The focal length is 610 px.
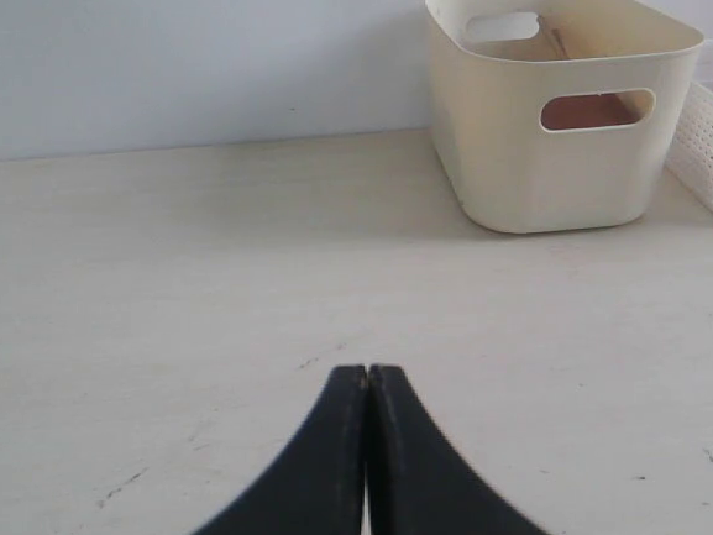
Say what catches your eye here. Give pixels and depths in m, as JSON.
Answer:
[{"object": "tall cream plastic bin", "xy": [554, 164], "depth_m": 0.445}]

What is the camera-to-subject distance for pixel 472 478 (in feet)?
0.259

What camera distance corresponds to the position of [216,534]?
0.065m

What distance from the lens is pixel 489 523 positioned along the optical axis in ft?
0.223

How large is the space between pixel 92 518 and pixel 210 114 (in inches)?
17.68

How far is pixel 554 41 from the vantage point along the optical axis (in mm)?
620

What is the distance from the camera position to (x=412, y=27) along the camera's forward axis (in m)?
0.616

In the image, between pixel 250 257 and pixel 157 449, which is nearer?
pixel 157 449

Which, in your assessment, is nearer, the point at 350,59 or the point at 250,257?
the point at 250,257

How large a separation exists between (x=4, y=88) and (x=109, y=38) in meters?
0.120

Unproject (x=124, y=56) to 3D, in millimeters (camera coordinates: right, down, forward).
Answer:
(-231, -210, 607)

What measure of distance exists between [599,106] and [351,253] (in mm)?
243

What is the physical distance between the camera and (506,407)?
344mm

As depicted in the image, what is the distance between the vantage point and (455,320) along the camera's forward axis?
0.407m

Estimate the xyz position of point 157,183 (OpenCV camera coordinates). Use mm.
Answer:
(-196, -83, 601)

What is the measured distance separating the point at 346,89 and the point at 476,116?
23.3cm

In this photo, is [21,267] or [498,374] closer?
[498,374]

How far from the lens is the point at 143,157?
2.142 feet
